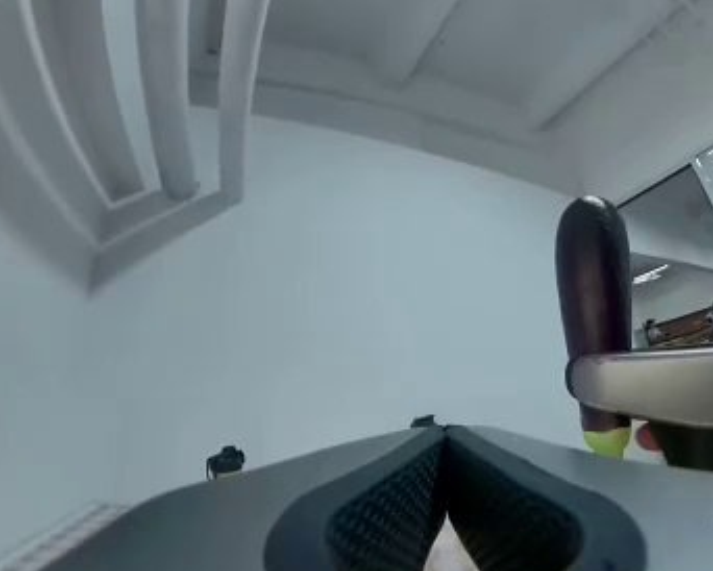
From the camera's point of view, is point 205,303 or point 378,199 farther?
point 378,199

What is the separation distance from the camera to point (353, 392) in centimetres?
112.1

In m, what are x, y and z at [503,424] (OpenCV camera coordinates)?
(0.581, 0.595, 1.157)

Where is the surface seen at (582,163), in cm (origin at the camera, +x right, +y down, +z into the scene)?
(198.8, -112.2, 221.4)

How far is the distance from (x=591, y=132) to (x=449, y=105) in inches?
53.66

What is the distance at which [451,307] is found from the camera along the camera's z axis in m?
1.35

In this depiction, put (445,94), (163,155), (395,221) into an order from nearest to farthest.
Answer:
(163,155), (395,221), (445,94)

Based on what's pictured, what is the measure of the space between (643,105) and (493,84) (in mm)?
1277

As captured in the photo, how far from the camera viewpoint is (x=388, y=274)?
1358mm

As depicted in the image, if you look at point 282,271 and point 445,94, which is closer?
point 282,271

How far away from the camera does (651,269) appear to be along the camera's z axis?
191.0 cm

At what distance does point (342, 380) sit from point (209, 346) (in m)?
0.47

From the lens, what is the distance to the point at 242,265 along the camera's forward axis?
122.7cm

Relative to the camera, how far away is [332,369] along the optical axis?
3.746 feet

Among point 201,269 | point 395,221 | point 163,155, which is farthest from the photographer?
point 395,221

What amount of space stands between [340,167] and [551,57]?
6.203ft

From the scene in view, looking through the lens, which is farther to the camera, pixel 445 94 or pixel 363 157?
pixel 445 94

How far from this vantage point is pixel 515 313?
55.87 inches

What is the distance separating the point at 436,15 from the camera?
152.2 centimetres

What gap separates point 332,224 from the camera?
1.40 meters

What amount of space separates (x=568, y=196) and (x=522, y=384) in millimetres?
1711

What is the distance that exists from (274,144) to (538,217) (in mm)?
1661

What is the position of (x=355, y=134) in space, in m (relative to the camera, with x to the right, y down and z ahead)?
(-0.037, -0.884, 1.766)
